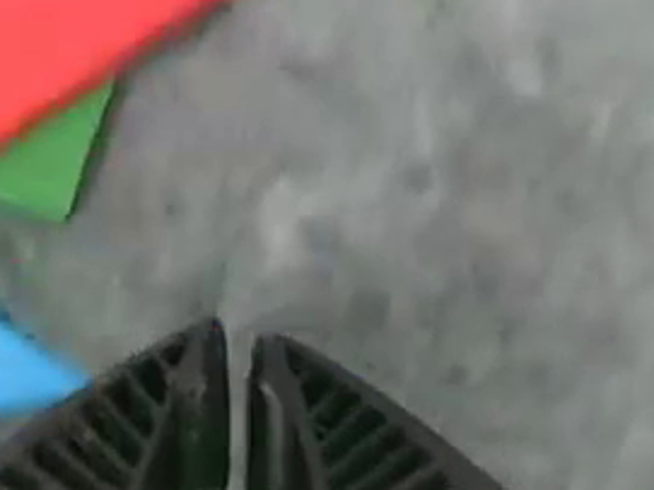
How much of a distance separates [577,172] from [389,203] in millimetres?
38

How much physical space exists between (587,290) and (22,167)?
0.101m

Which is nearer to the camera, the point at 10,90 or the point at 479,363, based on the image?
the point at 10,90

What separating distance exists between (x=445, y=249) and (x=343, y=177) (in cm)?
2.2

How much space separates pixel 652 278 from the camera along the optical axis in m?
0.203

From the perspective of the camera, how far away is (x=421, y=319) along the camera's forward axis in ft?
0.614

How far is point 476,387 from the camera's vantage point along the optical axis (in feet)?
0.616

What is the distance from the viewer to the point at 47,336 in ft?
0.548

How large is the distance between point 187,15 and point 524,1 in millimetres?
71

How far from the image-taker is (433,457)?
10.6cm

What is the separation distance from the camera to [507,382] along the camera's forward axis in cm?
19.0

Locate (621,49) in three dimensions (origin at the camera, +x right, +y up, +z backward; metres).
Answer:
(0.057, 0.038, -0.212)

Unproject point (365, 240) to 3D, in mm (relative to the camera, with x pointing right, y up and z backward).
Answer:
(7, 1, -187)

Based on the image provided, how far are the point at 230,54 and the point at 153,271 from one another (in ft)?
0.134

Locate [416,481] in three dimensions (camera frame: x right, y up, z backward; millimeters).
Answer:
(8, -21, -102)

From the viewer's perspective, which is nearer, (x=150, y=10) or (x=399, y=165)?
(x=150, y=10)

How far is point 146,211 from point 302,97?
0.114 ft

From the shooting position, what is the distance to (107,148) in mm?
176

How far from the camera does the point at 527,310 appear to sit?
0.194m

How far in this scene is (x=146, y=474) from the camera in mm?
104
